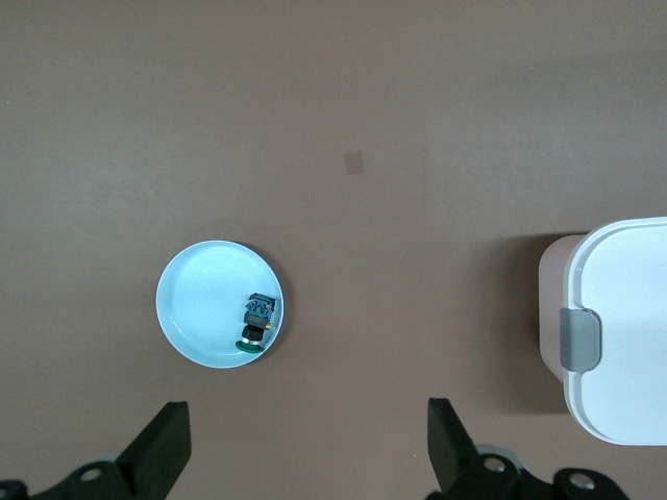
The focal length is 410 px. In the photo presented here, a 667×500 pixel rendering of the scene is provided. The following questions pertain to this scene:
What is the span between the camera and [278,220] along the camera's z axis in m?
0.573

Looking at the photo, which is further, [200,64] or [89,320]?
[89,320]

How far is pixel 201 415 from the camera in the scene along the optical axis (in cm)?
60.9

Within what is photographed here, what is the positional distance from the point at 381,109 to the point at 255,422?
1.602 ft

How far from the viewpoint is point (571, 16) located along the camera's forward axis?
20.56 inches

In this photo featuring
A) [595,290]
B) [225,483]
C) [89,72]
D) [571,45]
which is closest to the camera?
[595,290]

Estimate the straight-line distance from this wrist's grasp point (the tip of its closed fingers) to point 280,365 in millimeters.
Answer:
446

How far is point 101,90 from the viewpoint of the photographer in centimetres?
57.2

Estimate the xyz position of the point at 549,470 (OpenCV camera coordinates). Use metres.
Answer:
(0.309, 0.313, 0.580)

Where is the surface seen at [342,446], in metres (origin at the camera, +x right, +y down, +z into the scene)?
(0.008, 0.285, 0.598)

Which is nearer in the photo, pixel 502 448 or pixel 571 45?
pixel 571 45

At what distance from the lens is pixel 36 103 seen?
580 mm

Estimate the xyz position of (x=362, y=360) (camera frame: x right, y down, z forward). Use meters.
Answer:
(0.037, 0.154, 0.584)

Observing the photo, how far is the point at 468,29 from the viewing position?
532 millimetres

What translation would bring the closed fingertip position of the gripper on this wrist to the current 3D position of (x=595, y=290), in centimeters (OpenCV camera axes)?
(27.1, -2.6, 24.0)

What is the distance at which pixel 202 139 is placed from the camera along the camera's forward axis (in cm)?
56.9

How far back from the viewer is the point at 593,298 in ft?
1.330

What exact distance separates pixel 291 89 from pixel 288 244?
214 mm

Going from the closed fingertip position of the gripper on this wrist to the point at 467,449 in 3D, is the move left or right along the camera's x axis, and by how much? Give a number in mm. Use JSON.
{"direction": "right", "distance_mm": 48}

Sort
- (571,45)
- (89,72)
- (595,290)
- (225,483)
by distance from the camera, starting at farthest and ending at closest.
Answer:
(225,483)
(89,72)
(571,45)
(595,290)

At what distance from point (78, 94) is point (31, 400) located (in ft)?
1.553

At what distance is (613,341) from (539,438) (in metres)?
0.244

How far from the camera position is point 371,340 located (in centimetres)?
58.0

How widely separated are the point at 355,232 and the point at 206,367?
0.981 feet

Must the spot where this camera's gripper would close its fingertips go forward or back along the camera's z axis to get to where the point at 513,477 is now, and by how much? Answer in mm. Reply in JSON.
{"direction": "back", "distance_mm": 65}

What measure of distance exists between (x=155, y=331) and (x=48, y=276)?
18.4 centimetres

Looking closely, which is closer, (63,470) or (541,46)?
(541,46)
